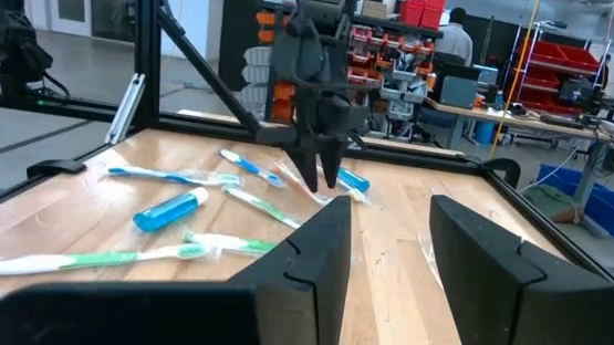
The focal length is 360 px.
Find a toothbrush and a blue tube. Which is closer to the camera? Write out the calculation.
Toothbrush: at (33, 263), depth ~ 31.6 cm
Blue tube: at (151, 219), depth ~ 39.8 cm
Depths: 31.6 < 39.8
Answer: toothbrush
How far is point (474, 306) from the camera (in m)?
0.08
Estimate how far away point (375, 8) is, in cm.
230.5
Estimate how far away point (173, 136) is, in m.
0.70
